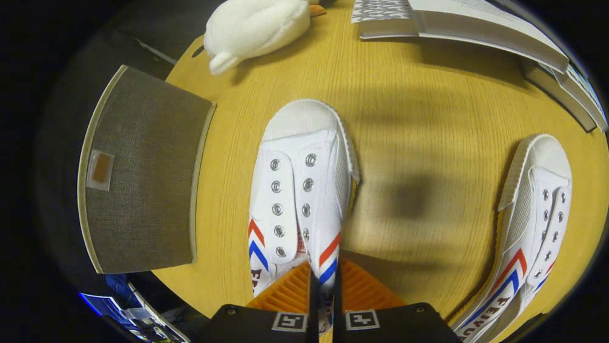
**Question:** Estimate depth: pixel (479,243).
a. 0.11 m
b. 0.05 m
**Answer:** a.

**Question:** Which has the larger depth value, pixel (414,156) or pixel (262,100)?
a. pixel (414,156)
b. pixel (262,100)
**Answer:** b.

**Question:** what is distance of pixel (293,108) to the camera
a. 0.15 m
b. 0.57 m
c. 0.29 m
**Answer:** a.

**Question:** In this picture, how far from the camera is pixel (171,96)?
a. 0.20 m
b. 0.29 m
**Answer:** a.

